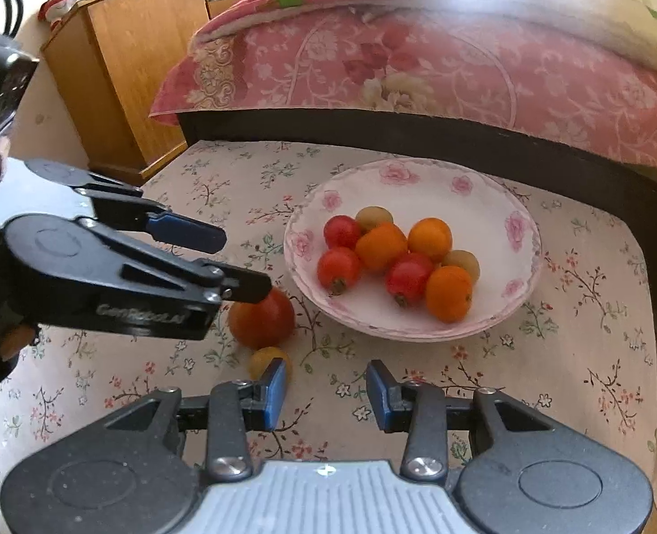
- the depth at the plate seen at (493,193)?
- 9.7in from the camera.
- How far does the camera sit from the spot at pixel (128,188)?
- It's roughly 6.9in from the lens.
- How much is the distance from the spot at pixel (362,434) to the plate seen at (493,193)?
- Best guess: 8.2in.
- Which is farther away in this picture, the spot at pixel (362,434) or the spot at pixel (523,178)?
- The spot at pixel (523,178) is the more distant one.
